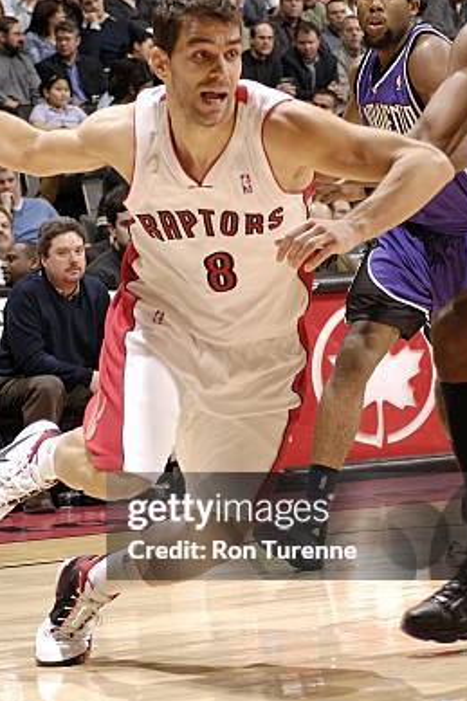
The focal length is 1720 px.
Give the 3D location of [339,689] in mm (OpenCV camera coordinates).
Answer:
(250, 798, 4066)

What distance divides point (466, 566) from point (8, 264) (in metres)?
4.87

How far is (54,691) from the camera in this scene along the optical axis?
4163 mm

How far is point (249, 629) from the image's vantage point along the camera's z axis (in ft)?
16.2

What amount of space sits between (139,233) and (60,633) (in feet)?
3.47

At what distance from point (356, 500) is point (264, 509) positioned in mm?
1890

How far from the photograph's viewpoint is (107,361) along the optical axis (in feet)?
14.6

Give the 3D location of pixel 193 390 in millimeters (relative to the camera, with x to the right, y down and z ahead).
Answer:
(-101, 101, 4370)

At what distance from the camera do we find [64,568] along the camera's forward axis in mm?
4493

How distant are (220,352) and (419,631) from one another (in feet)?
2.87

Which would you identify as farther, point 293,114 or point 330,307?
point 330,307

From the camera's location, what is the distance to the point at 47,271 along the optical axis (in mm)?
7844

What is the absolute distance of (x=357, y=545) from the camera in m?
6.41

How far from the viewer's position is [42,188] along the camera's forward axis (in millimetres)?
10852

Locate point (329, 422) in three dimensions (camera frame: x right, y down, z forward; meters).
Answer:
(0.33, 0.25, 5.89)

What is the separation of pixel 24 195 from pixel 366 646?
7156 millimetres

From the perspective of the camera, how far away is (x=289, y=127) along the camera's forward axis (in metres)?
4.20

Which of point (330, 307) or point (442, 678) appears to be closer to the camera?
point (442, 678)

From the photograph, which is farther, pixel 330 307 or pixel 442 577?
pixel 330 307

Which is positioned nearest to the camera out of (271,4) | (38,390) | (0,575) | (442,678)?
(442,678)

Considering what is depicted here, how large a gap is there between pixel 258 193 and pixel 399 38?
1.95m

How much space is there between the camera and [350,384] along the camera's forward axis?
5895 millimetres

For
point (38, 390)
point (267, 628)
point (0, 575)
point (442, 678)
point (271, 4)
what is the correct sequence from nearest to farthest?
1. point (442, 678)
2. point (267, 628)
3. point (0, 575)
4. point (38, 390)
5. point (271, 4)
